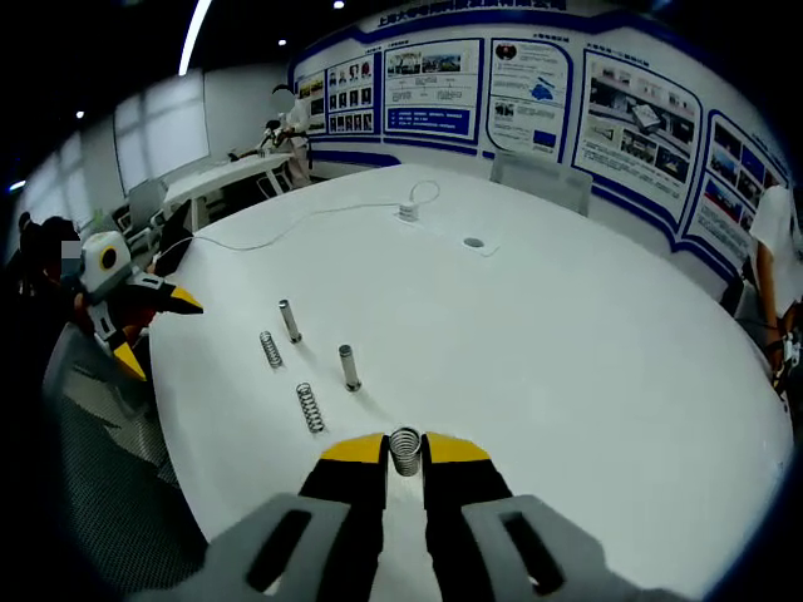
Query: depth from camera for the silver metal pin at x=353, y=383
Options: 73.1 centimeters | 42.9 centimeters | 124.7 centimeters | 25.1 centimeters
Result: 25.1 centimeters
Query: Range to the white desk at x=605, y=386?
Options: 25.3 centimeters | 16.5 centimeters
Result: 25.3 centimeters
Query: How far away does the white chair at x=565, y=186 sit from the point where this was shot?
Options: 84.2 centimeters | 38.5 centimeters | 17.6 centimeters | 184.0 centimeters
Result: 84.2 centimeters
